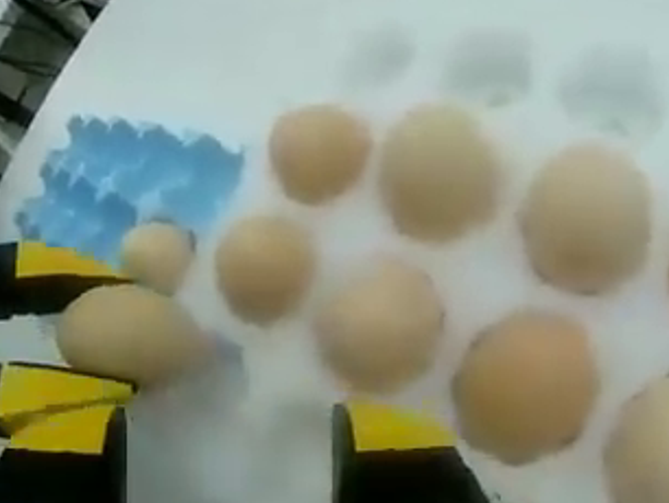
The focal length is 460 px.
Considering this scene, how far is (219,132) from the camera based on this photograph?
0.281 m

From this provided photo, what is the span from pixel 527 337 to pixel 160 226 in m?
0.167

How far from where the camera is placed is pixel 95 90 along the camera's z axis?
1.370 feet

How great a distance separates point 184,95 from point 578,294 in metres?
0.301

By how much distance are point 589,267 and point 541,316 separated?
0.066ft

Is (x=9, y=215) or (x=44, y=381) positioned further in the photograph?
(x=9, y=215)

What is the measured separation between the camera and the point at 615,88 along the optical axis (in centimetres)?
13.7

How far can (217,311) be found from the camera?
0.184 metres

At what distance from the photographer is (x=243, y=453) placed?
154mm

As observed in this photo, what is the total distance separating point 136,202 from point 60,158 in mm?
150

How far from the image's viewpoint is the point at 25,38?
1.496 metres

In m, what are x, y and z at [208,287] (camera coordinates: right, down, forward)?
(-0.053, 0.016, 0.190)

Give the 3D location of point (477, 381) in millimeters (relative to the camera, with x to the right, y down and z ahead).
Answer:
(41, 36, 121)

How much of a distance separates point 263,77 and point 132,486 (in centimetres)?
25.9

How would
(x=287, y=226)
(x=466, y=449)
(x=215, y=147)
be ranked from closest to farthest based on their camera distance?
(x=466, y=449), (x=287, y=226), (x=215, y=147)

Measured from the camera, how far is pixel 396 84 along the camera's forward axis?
0.185 meters

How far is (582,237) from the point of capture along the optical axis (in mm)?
119

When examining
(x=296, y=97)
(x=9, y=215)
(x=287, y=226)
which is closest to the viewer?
(x=287, y=226)

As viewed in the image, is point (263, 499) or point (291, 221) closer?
point (263, 499)

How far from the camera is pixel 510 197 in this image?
14.2 cm

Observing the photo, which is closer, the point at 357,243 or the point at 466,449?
the point at 466,449

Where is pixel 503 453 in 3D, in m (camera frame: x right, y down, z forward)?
(0.050, 0.057, 0.116)

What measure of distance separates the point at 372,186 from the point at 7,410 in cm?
15.0
